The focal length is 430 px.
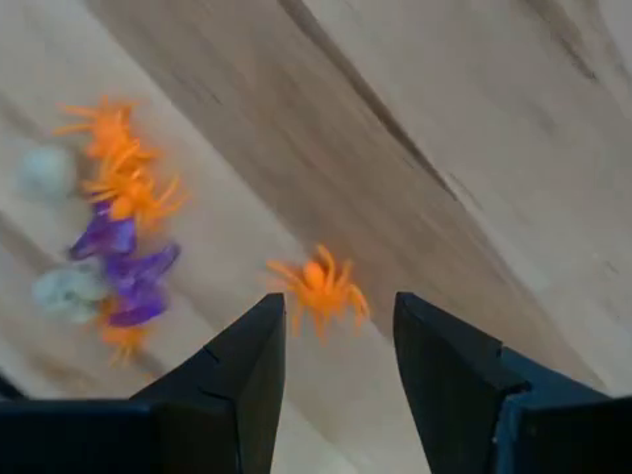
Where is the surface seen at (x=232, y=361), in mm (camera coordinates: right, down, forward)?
(-13, 20, 68)

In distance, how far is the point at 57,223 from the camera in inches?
5.86

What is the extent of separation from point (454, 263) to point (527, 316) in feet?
0.09

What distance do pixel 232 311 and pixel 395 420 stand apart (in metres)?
0.07

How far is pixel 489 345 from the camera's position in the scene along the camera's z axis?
7.7cm

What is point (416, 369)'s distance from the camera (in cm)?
9.0

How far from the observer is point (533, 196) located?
0.343ft

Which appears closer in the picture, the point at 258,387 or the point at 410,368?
the point at 258,387

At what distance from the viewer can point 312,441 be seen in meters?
0.17

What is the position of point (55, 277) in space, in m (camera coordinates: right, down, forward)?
(-0.095, 0.015, 0.152)

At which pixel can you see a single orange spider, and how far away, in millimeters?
(319, 286), 132 millimeters

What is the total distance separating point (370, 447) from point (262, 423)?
0.11m

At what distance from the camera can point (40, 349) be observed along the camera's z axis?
7.52 inches

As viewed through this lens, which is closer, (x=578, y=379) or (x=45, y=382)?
(x=578, y=379)

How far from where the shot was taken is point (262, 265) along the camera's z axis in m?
0.14

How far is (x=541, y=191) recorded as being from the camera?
0.10 meters

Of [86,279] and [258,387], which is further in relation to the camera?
[86,279]

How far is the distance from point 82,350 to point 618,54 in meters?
0.21
